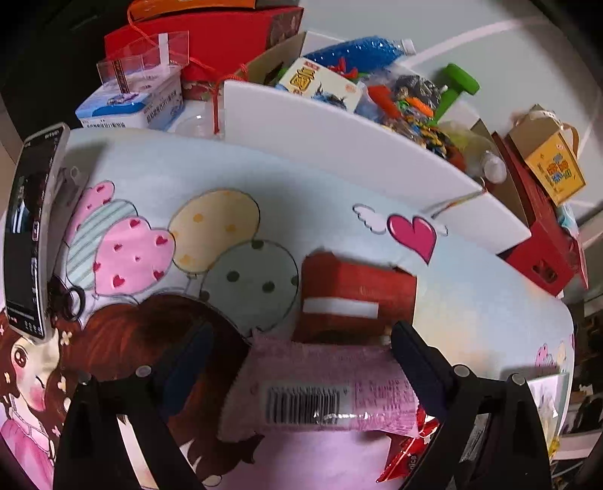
**Question:** What's the camera's distance to the spot at pixel <114, 151>?
a) 481 mm
b) 82 mm
c) 267 mm
d) 148 mm
**Answer:** d)

**Question:** What's the camera's distance to the spot at pixel <367, 216>?
a) 172 mm
b) 410 mm
c) 112 mm
d) 266 mm
**Answer:** a)

**Question:** What's the camera's distance to the spot at pixel <423, 294>?
a) 161 mm
b) 84 mm
**Answer:** a)

**Question:** What's the camera's distance to the small red box seen at <357, 298>?
a) 65 mm
b) 124 mm
c) 34 mm
d) 17 mm
**Answer:** b)

**Question:** What's the camera's distance to the pink snack packet seen at <320, 392>?
a) 152 mm
b) 89 mm
**Answer:** b)

**Question:** What's the camera's distance to the spot at pixel <157, 366>?
a) 30 mm
b) 20 mm
c) 68 mm
d) 45 mm
**Answer:** c)

**Question:** Is the spot at pixel <401, 333> nearer to the point the photo was taken from than the spot at pixel <161, 309>?
a) Yes
b) No
**Answer:** a)

